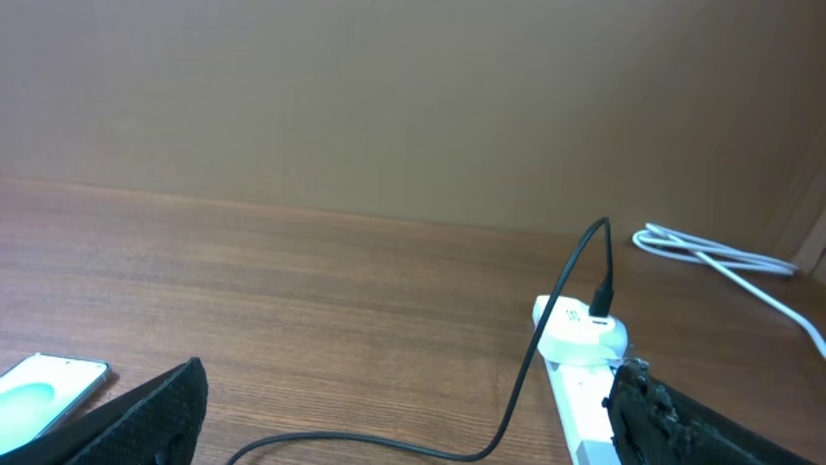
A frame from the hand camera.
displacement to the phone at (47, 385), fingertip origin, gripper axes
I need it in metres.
0.261 meters left, 0.153 meters down, 0.152 meters forward.
